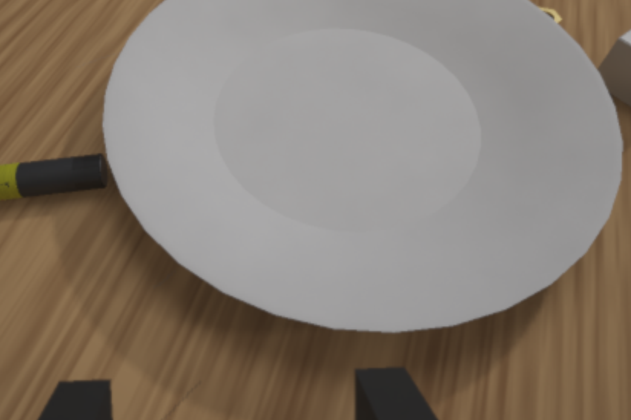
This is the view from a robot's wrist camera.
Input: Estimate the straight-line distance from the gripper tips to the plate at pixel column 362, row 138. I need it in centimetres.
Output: 13.3cm
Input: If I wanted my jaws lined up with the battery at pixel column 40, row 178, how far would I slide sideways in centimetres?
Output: left: 7.4cm
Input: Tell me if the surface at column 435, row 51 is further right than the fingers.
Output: yes
